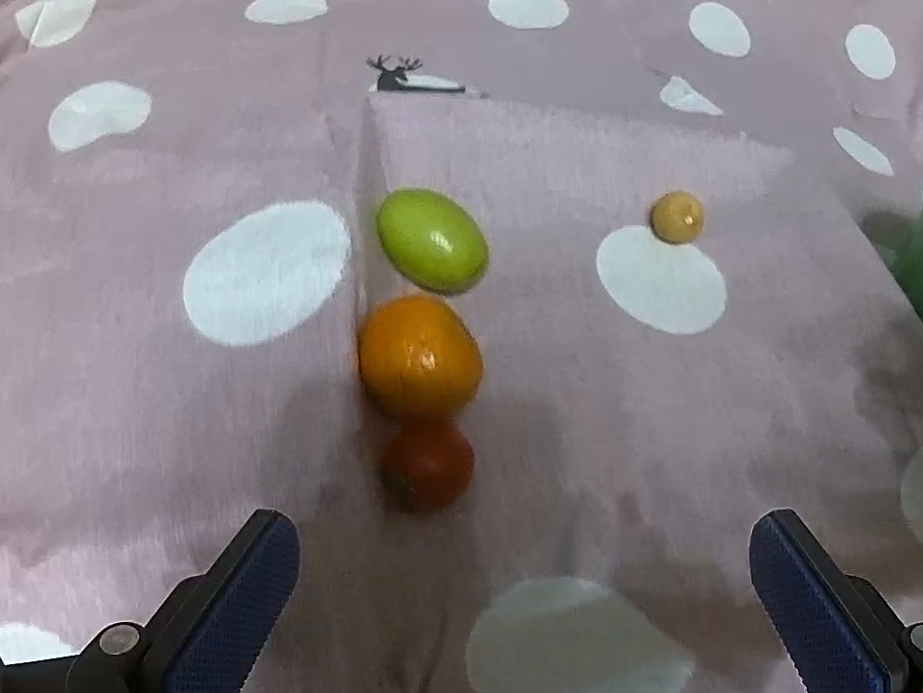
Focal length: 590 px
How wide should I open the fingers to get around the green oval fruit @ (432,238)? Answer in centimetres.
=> 5.1 cm
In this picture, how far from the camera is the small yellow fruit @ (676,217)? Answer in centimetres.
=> 29.1 cm
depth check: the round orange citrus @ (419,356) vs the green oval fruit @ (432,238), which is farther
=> the green oval fruit
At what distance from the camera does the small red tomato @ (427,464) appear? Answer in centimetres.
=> 17.6 cm
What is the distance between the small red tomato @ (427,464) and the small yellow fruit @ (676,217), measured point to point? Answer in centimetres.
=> 18.7 cm
